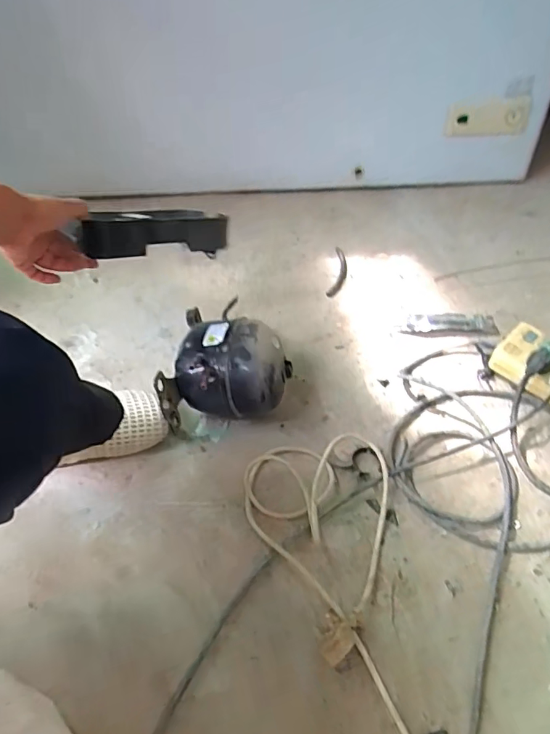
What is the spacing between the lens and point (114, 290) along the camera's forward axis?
3.279 ft

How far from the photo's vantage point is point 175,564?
587 mm

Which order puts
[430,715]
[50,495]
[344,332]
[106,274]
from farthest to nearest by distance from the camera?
1. [106,274]
2. [344,332]
3. [50,495]
4. [430,715]

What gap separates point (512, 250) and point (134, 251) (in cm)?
73.9

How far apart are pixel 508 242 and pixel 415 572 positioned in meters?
0.721

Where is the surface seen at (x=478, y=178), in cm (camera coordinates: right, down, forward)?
(47.9, -44.3, 114.6)

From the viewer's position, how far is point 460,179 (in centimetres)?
115.3

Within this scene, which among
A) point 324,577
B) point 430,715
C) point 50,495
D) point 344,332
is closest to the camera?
point 430,715

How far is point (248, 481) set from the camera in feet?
2.092

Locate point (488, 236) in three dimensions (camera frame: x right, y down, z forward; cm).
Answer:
(43.8, -26.7, 99.9)

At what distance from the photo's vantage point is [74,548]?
601 mm

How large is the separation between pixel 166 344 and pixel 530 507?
0.609 m

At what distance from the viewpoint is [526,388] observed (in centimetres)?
68.8

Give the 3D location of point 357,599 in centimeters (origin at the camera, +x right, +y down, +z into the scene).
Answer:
(9.0, 25.4, 53.2)

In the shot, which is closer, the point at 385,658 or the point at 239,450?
the point at 385,658

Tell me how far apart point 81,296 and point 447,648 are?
86.1cm

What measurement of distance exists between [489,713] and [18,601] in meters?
0.514

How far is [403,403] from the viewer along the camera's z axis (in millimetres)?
724

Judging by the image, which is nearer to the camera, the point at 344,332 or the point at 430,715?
the point at 430,715

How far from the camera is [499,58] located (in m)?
0.985

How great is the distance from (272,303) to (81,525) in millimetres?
503

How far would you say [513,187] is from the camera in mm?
1140

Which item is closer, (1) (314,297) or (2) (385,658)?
(2) (385,658)
